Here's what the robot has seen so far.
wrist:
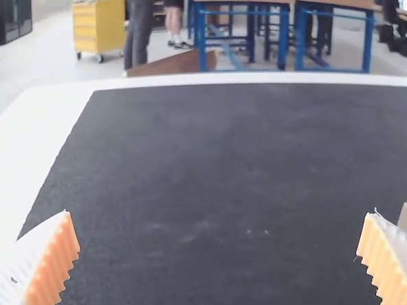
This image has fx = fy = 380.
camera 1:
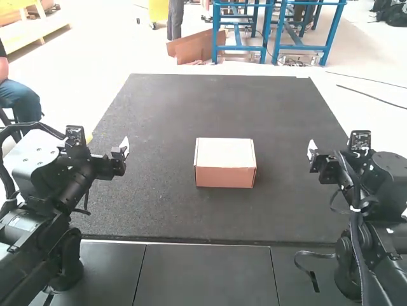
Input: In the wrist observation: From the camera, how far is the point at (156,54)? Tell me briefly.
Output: Seen from the camera, the point at (156,54) lies at a depth of 4813 mm.
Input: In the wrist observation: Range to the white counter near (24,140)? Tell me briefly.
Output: The camera sees the white counter near (24,140) at a depth of 682 mm.
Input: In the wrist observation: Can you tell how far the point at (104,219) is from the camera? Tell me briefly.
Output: The point at (104,219) has a depth from the camera of 449 mm.
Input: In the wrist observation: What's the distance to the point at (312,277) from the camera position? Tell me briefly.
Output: Along the camera's viewing axis, the point at (312,277) is 356 mm out.
